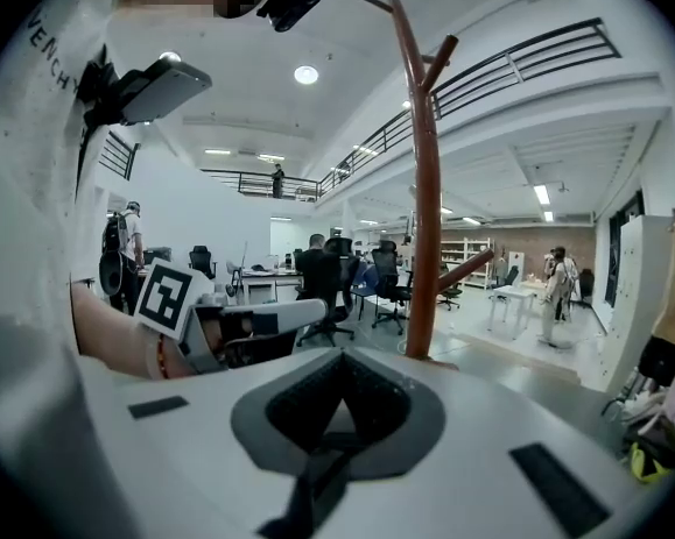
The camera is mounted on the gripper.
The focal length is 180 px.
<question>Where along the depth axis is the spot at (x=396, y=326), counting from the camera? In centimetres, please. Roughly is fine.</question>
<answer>240</answer>
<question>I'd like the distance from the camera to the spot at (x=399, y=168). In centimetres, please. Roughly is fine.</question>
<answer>263</answer>
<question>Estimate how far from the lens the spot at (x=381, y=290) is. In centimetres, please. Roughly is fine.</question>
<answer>232</answer>
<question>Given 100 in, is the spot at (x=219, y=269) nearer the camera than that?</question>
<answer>No</answer>
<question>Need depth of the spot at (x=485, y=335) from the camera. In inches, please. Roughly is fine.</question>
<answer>96</answer>
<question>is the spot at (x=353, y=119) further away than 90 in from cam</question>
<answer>Yes</answer>
